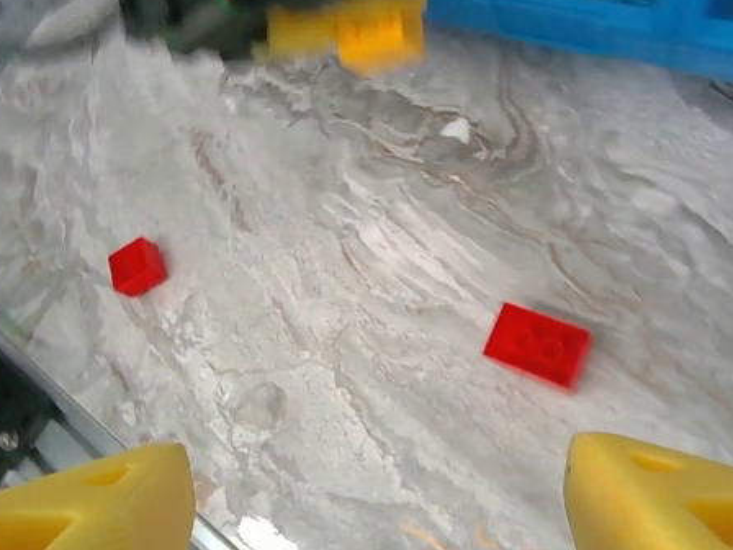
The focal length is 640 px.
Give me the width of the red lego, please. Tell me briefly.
About 3.2 centimetres across.

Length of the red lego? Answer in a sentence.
That's around 5.0 centimetres.

